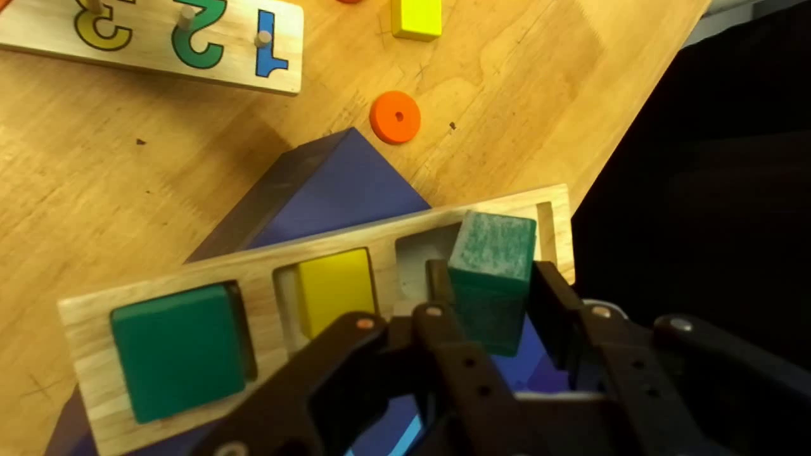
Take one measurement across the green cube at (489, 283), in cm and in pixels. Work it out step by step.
Real span ~ 2.5 cm
Opposite edges: (449, 278), (529, 289)
Apparent span = sqrt((529 - 449)**2 + (289 - 278)**2) = 81 px
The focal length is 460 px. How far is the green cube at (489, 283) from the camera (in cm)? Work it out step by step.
Distance from the camera = focal length * real span / apparent span = 460 * 2.5 / 81 = 14.2 cm
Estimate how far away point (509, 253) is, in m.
0.156
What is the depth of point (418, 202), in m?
0.209
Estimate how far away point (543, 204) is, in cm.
22.0
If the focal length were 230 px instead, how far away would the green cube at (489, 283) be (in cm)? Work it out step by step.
Distance from the camera = focal length * real span / apparent span = 230 * 2.5 / 81 = 7.1 cm
